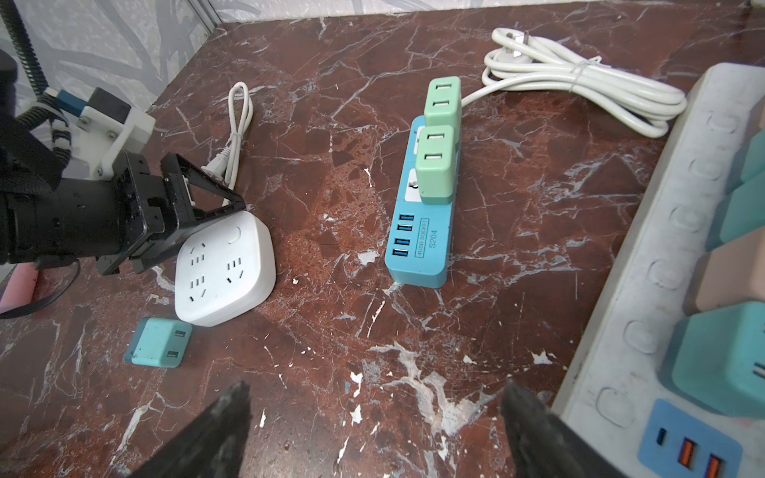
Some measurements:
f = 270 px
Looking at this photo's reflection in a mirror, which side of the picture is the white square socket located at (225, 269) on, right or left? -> Right.
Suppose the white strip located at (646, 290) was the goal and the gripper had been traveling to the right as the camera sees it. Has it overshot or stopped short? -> Stopped short.
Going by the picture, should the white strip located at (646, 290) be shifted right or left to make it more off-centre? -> Right.
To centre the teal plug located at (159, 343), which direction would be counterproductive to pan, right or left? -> Right.
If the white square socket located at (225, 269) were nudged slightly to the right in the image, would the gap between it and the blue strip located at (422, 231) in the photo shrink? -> Yes.
